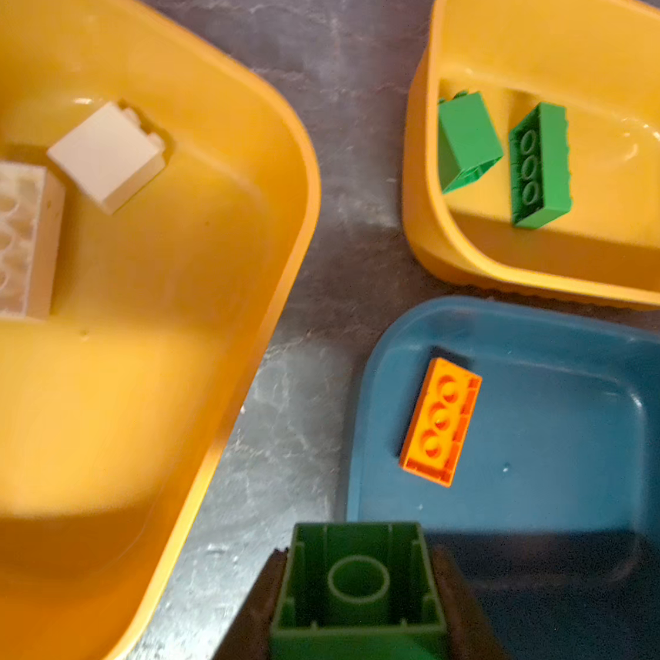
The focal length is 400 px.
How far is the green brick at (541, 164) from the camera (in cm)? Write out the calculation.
Real size ≈ 3.6 cm
Endpoints: (510, 166), (568, 164)
Size in the image = √((568 − 510)² + (166 − 164)²) = 58 px
Depth = focal length × real size / size in the image = 400 × 3.6 / 58 = 24.8 cm
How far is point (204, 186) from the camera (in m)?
0.215
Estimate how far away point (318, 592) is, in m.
0.099
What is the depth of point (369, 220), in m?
0.245
